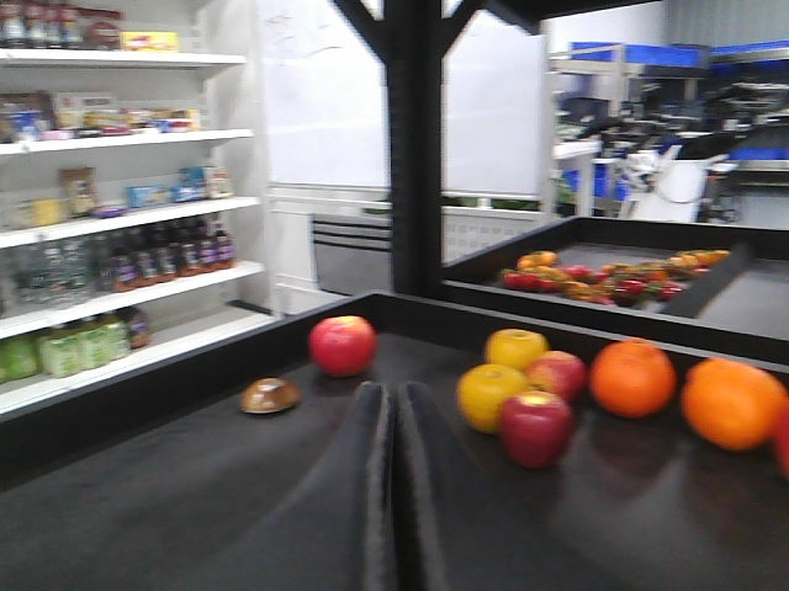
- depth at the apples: 33.8 in.
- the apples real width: 3.9 in.
